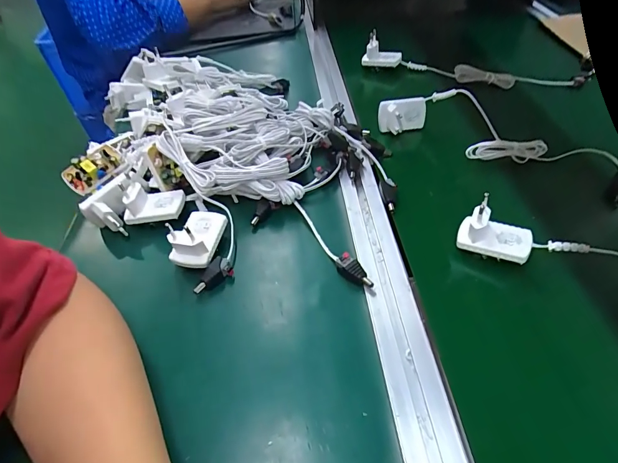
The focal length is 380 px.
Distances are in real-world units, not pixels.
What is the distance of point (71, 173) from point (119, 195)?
0.061 meters

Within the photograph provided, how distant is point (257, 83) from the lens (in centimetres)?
58.4

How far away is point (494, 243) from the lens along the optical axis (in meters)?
0.338

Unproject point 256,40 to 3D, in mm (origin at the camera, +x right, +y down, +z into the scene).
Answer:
(-103, -373, 739)

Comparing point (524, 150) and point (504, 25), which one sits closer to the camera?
point (524, 150)

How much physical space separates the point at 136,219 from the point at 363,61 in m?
0.441

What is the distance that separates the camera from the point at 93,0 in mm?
671

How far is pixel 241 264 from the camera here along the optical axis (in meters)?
0.363

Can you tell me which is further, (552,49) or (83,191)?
(552,49)

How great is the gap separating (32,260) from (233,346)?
0.498 feet

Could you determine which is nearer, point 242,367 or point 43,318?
point 43,318

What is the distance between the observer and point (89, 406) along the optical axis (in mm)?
222

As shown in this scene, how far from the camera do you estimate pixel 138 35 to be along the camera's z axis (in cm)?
70.1

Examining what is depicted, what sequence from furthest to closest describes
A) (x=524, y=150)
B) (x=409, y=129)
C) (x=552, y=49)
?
(x=552, y=49) > (x=409, y=129) > (x=524, y=150)

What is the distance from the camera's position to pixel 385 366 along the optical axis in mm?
284

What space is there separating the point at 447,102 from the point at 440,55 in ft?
2.640

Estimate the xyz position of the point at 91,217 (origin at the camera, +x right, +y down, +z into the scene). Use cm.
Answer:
(-22.7, -1.5, 39.7)

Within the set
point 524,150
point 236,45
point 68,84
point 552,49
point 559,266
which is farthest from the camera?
point 68,84

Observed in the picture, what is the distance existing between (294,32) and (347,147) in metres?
0.447

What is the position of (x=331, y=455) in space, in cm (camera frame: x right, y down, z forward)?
(1.5, 14.6, 24.8)

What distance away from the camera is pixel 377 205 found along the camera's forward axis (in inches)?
15.85

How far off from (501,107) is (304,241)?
418 millimetres

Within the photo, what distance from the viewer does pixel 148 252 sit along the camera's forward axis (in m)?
0.378
